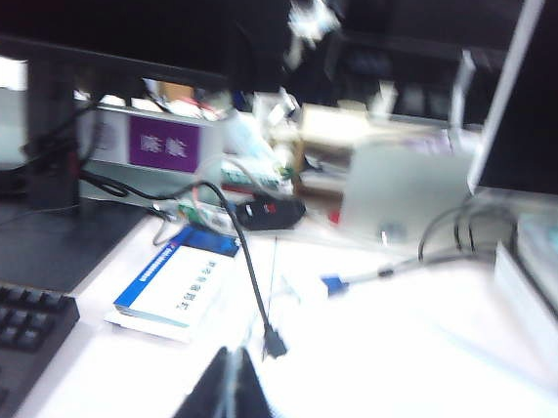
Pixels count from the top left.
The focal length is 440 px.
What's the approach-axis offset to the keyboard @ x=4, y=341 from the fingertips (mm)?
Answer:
216 millimeters
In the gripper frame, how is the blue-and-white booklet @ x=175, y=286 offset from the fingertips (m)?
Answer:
left 0.111 meters, then down 0.273 meters, then forward 0.327 meters
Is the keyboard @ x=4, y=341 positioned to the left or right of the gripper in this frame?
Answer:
left
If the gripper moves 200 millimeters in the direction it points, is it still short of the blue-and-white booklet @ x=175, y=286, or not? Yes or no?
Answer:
yes
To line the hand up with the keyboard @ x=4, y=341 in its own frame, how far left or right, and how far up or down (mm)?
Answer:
left 238 millimeters, then down 239 millimeters
